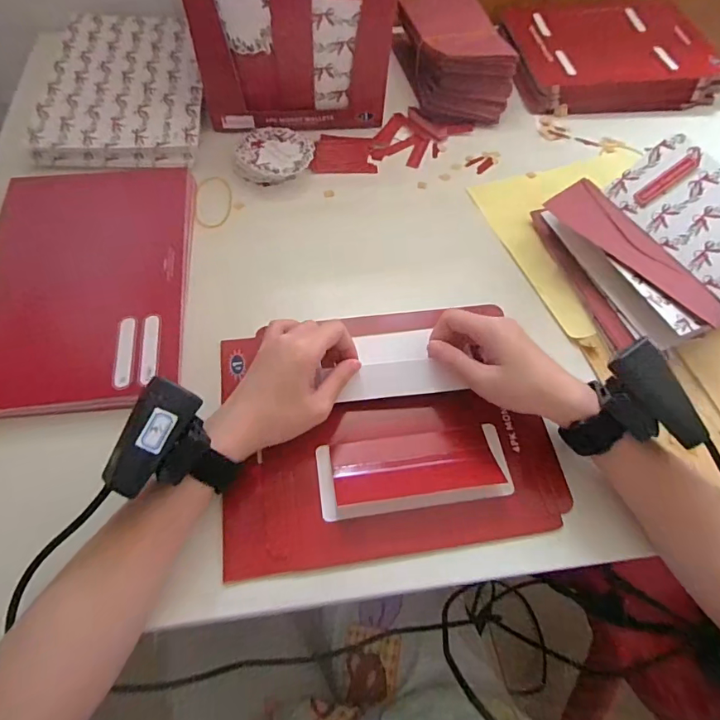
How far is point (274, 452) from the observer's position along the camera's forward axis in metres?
0.37

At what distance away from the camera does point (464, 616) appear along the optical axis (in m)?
0.57

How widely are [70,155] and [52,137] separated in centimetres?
2.3

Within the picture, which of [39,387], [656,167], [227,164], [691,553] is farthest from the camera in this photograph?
[227,164]

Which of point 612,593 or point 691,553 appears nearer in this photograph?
point 691,553

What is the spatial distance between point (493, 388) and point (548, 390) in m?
0.04

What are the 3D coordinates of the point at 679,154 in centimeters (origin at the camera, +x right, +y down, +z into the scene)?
(31.0, -19.9, 45.7)

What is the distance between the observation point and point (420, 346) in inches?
15.43

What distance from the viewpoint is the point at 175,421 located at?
0.934 ft

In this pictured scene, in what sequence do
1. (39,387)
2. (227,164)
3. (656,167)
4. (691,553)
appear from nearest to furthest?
(691,553) < (39,387) < (656,167) < (227,164)

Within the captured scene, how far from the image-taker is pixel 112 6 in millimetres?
624

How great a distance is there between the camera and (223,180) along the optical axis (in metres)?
0.51

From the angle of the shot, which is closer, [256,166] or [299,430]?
[299,430]

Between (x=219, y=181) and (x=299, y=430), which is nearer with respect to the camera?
(x=299, y=430)

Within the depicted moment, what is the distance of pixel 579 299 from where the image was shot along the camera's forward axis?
446mm

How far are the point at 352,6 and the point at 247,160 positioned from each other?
0.581 feet

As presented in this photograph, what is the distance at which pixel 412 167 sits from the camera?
538mm

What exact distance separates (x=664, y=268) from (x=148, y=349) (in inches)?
18.58

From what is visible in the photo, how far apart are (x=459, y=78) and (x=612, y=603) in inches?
25.34

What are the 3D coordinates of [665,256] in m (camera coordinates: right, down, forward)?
(0.292, -0.099, 0.450)

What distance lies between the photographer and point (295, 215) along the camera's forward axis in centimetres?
49.6

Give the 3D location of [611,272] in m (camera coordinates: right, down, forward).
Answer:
(0.226, -0.079, 0.425)

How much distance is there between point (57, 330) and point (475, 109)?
1.681 feet
